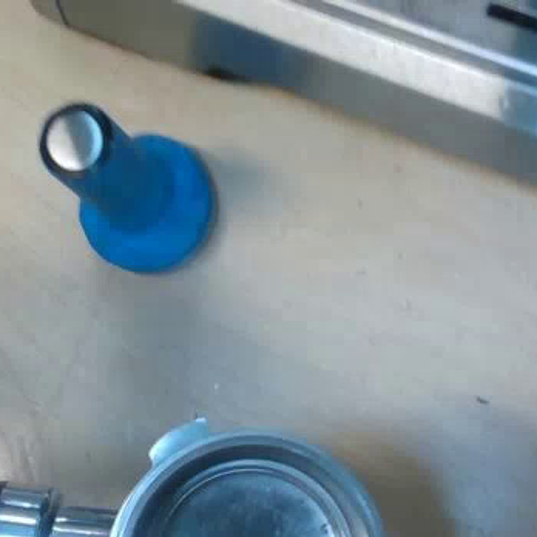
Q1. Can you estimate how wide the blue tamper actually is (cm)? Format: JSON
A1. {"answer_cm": 4.7}

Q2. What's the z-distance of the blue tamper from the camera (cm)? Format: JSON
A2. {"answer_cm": 31.4}

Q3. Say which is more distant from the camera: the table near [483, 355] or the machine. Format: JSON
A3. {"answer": "table"}

